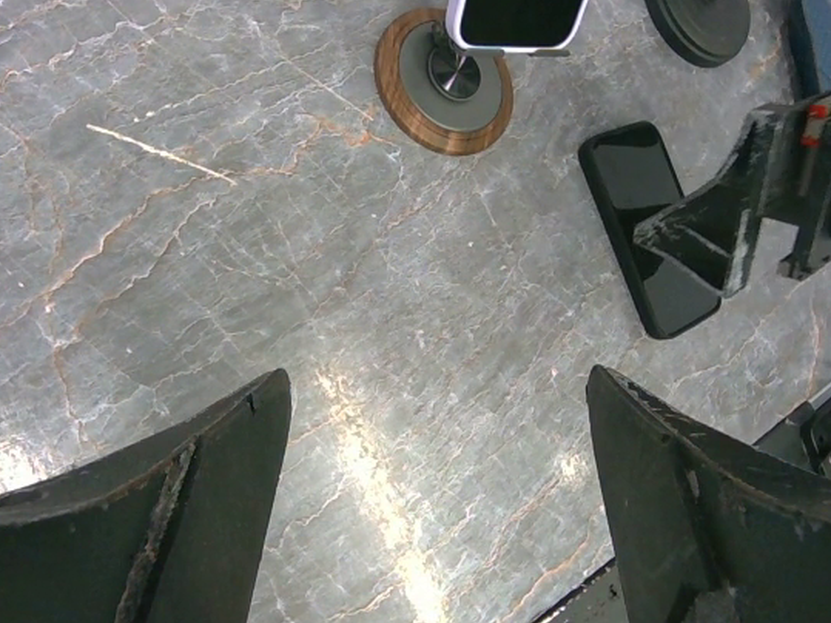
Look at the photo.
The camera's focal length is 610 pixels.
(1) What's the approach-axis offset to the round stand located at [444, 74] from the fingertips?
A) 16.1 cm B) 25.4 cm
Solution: B
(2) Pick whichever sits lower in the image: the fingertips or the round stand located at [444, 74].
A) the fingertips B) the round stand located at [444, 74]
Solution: A
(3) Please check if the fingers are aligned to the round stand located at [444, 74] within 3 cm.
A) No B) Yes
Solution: A
